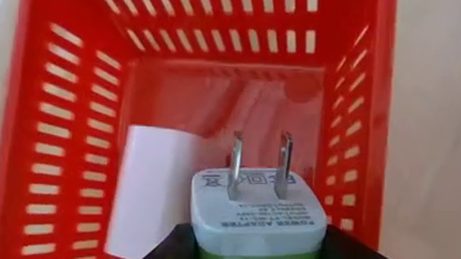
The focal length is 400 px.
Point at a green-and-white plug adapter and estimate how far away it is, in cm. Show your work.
Location: (258, 212)
Edges: (197, 240), (323, 237)
Span in pixels = √((323 − 197)² + (240 − 237)²) = 126 px
Actual span ≈ 3.0 cm
Distance from the camera = focal length × actual span ÷ span in pixels = 400 × 3.0 ÷ 126 = 9.5 cm
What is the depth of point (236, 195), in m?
0.107
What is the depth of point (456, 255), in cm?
14.2
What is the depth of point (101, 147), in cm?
17.0
